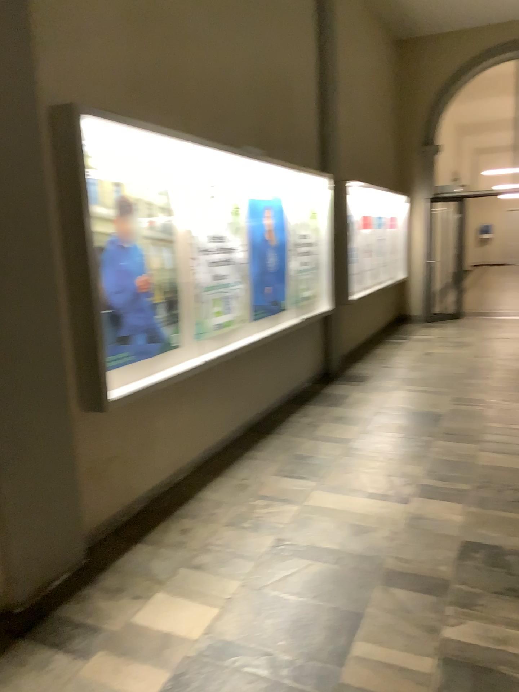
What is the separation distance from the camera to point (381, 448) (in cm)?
422

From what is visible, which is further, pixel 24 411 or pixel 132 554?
pixel 132 554

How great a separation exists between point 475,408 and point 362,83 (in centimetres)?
327

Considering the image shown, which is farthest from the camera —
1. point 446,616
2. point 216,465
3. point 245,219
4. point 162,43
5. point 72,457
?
point 245,219

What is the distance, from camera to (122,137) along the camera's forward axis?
9.79ft

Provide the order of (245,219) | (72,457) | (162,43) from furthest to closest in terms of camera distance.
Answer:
(245,219) → (162,43) → (72,457)

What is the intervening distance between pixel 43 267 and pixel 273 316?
8.86ft

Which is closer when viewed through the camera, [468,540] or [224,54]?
[468,540]

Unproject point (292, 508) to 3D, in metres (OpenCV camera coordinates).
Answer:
(0.20, 1.00, 3.37)

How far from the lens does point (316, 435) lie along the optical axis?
4.59 meters

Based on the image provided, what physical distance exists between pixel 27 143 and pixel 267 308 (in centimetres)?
275

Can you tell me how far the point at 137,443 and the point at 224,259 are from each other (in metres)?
1.51

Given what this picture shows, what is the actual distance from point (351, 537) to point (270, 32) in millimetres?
3991

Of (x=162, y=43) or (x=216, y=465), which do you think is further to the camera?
(x=216, y=465)

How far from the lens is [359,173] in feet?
7.84

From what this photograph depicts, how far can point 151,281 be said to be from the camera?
333 centimetres

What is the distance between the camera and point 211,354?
3992mm

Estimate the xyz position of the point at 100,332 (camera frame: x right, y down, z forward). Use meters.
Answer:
(-0.81, -0.03, 2.92)

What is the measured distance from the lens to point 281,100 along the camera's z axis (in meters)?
4.98

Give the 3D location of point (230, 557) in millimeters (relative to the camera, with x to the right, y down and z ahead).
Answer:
(-143, 1092, 2865)

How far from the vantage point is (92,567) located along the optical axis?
2.81 m

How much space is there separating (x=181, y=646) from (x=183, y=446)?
1.65 metres

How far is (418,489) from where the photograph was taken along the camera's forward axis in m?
3.53
